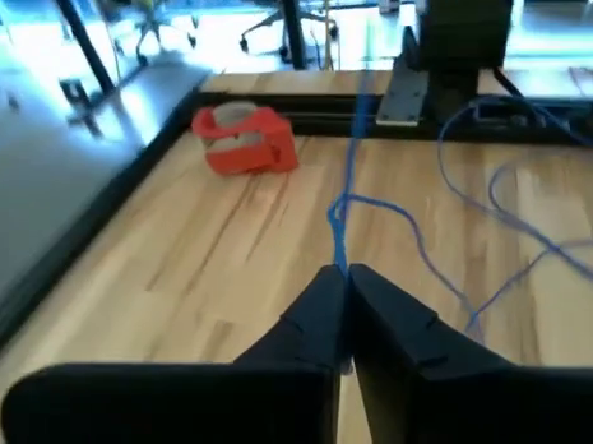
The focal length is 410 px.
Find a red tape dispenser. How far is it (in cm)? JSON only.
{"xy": [245, 133], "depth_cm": 47.0}
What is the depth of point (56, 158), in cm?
222.2
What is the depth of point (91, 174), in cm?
207.4
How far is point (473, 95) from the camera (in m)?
0.462
